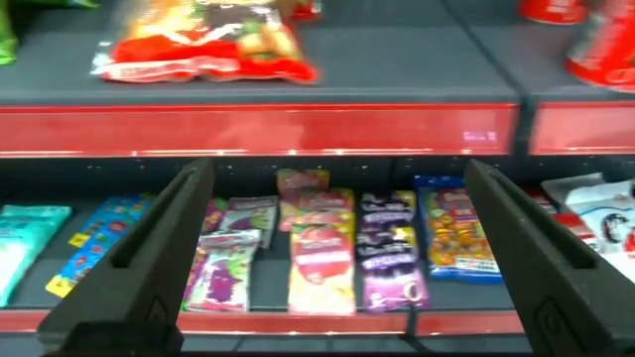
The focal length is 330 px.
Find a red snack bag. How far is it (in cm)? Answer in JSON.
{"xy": [223, 40], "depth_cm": 25.3}
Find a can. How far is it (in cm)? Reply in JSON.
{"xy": [600, 56], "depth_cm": 24.8}
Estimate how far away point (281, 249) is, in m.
0.622
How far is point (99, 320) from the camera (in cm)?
6.4
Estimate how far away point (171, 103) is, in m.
0.252
